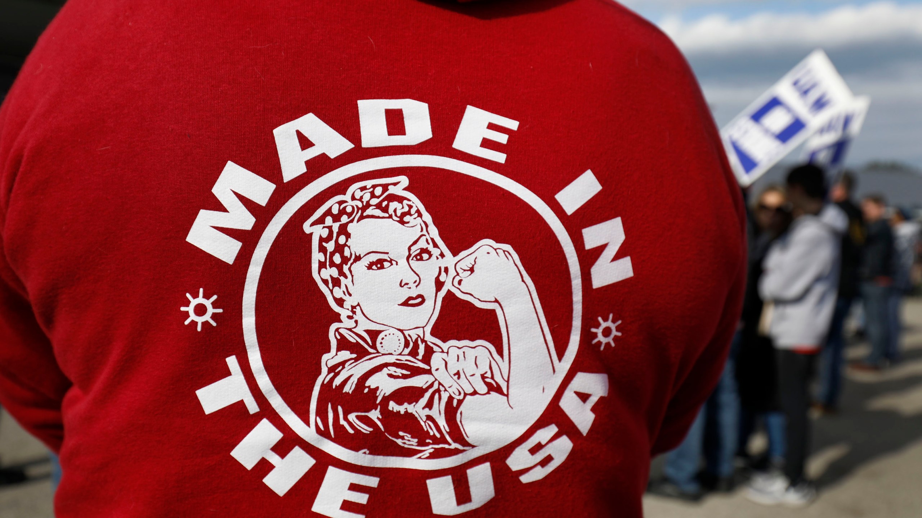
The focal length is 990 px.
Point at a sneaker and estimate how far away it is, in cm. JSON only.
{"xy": [780, 491], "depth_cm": 485.0}
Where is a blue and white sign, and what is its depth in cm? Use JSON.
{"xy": [784, 116], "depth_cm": 494.2}
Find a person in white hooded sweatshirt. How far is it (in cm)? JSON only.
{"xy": [800, 319], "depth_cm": 470.1}
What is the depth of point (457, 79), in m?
2.15
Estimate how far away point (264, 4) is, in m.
2.14
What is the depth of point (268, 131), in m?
2.12
